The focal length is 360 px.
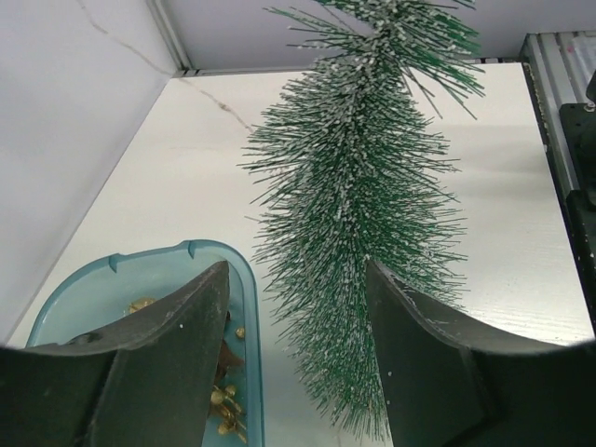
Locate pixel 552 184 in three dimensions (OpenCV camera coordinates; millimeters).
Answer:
(340, -56, 487)

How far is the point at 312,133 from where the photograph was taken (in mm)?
160

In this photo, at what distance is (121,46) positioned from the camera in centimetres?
67.8

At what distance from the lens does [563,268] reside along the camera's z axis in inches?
16.53

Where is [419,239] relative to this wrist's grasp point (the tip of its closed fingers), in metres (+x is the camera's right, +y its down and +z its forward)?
(0.064, -0.011, 0.040)

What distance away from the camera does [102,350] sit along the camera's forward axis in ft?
0.204

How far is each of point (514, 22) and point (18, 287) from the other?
0.931 metres

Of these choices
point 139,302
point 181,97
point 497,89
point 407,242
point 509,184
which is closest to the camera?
point 407,242

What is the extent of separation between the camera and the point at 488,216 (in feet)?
1.558

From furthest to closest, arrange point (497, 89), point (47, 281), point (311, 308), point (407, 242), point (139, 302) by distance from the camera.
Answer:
point (497, 89), point (47, 281), point (139, 302), point (311, 308), point (407, 242)

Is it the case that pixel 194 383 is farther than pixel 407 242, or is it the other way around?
pixel 407 242

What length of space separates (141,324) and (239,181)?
1.690 ft

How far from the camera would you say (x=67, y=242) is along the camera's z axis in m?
0.582

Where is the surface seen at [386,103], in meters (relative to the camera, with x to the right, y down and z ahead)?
(0.035, -0.050, 0.149)

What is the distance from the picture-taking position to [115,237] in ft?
1.845

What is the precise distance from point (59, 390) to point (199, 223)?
51.4 centimetres

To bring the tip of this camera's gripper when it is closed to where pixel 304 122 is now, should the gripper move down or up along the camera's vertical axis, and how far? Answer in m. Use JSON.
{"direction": "up", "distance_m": 0.064}

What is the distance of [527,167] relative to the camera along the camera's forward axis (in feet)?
1.671

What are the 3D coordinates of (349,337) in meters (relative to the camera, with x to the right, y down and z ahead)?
(0.031, 0.071, 0.233)

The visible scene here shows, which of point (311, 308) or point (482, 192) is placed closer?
point (311, 308)

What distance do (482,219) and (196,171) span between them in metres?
0.448

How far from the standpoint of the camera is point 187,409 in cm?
9.6

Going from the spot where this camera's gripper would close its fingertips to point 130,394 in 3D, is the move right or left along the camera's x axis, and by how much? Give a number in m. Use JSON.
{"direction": "left", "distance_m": 0.029}

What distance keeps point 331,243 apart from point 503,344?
0.400ft

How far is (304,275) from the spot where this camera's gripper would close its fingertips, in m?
0.059

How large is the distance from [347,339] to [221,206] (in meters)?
0.377

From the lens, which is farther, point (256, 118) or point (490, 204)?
point (256, 118)
